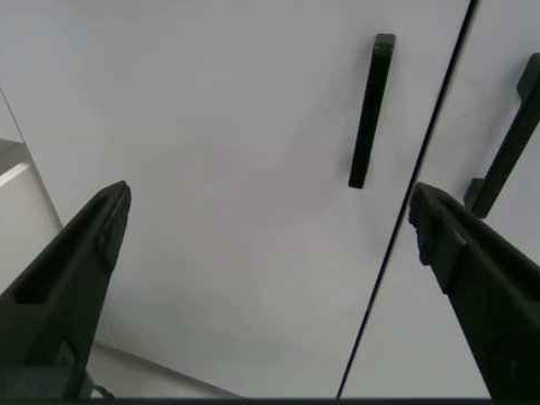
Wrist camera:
point-to-point distance point 133,316–point 453,339 (cm):
43.1
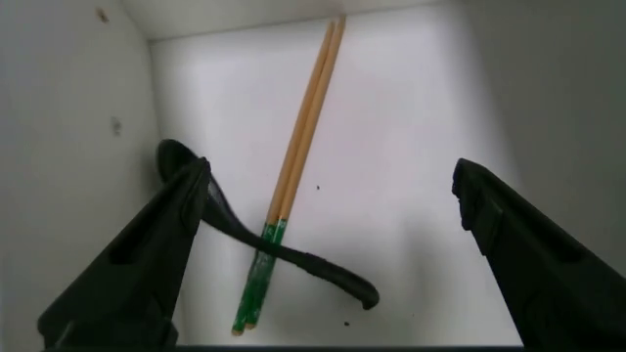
point-to-point distance point 594,78–point 214,322 (cm):
33.1
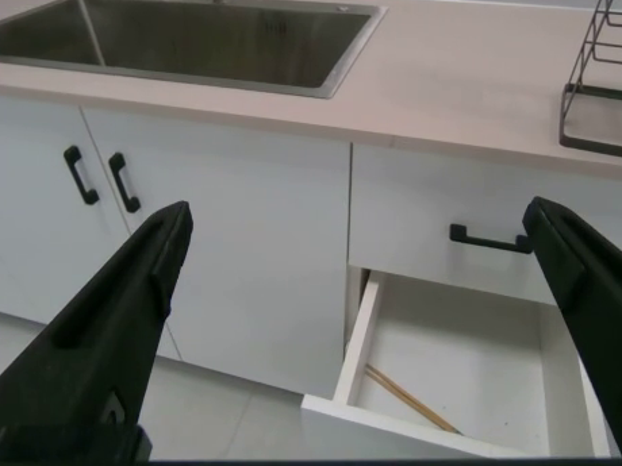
point-to-point distance point 114,137–point 99,323 (cm):
61.2
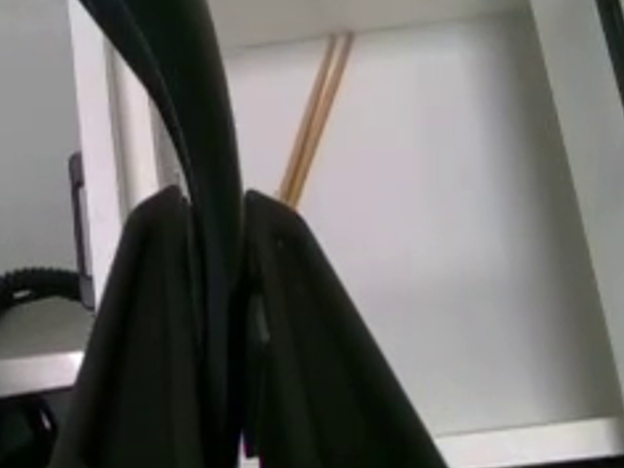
point-to-point distance point 458,130–point 501,382 (cm):
16.9
